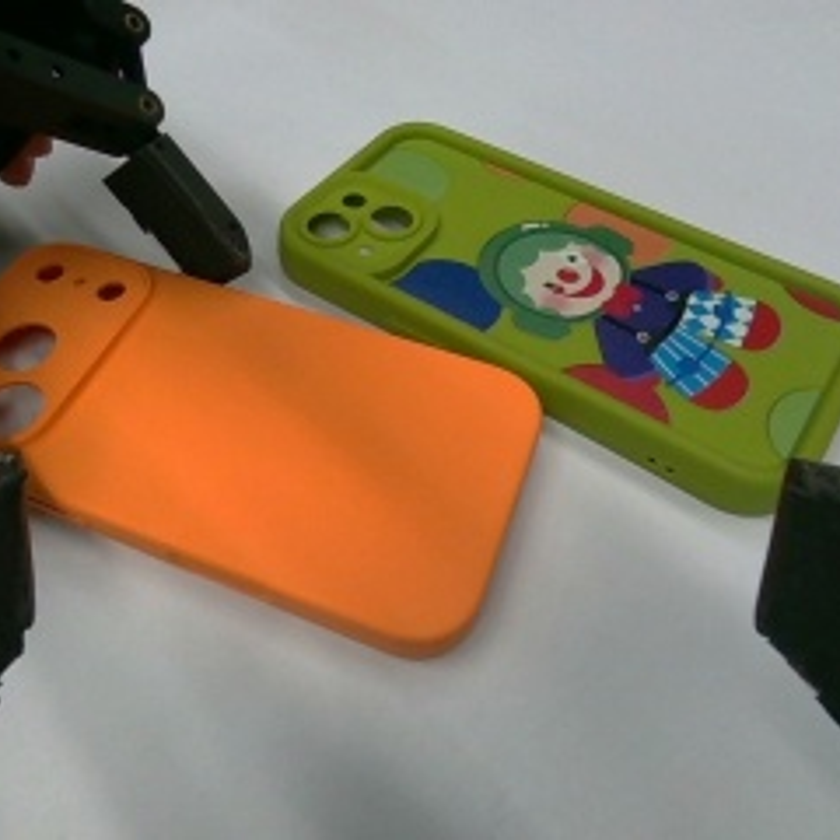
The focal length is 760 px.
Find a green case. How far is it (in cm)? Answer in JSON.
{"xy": [687, 348], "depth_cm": 19.0}
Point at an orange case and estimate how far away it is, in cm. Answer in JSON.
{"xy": [271, 442], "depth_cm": 17.7}
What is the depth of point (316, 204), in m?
0.23
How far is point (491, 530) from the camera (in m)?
0.16
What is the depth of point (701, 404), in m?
0.18
